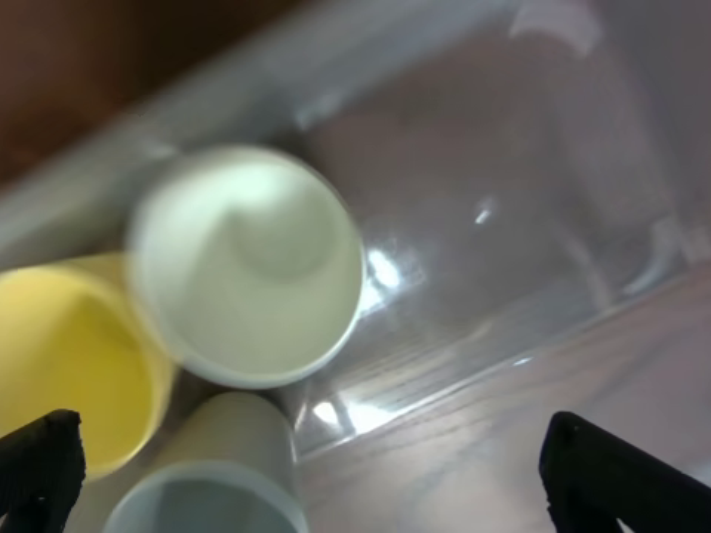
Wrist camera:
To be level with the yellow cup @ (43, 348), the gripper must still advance 8.1 cm.
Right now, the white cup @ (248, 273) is 9.1 cm from the gripper tips.
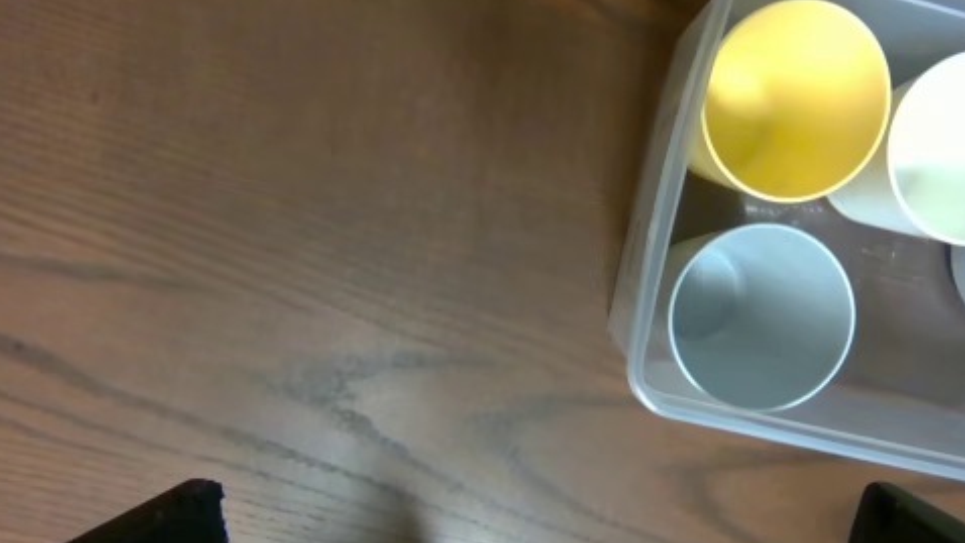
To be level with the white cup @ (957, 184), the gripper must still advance 19.6 cm.
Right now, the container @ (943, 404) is 35.8 cm from the gripper tips.
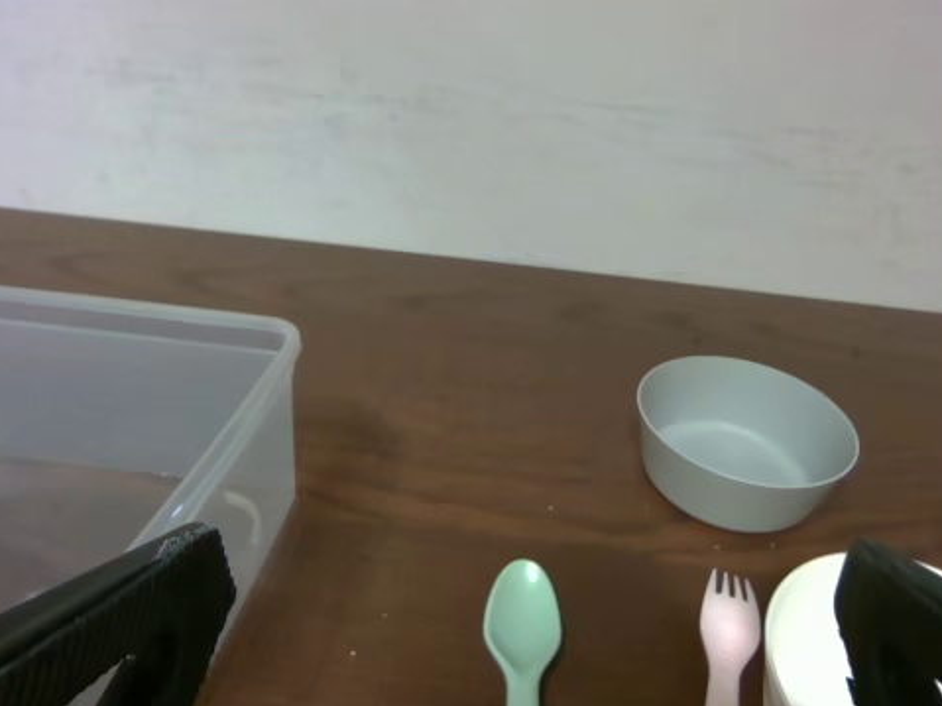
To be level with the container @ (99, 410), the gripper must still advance 20.4 cm.
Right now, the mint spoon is 19.7 cm from the gripper tips.
